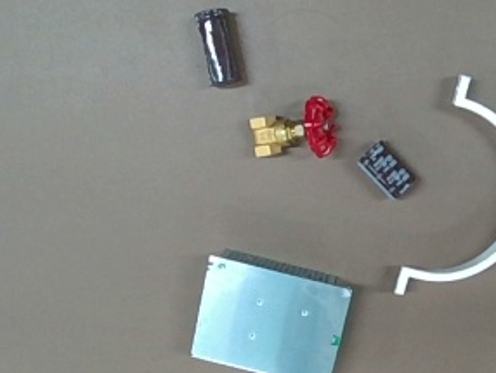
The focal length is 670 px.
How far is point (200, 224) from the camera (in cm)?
62.9
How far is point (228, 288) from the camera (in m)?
0.602
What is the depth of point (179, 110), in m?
0.607
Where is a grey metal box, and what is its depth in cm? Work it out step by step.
Location: (271, 316)
Endpoints: (202, 301), (342, 334)
Apparent size = sqrt((342 - 202)^2 + (334 - 301)^2) = 144 px
Actual size: about 12.9 cm
Distance = focal length * actual size / apparent size = 670 * 12.9 / 144 = 60.0 cm
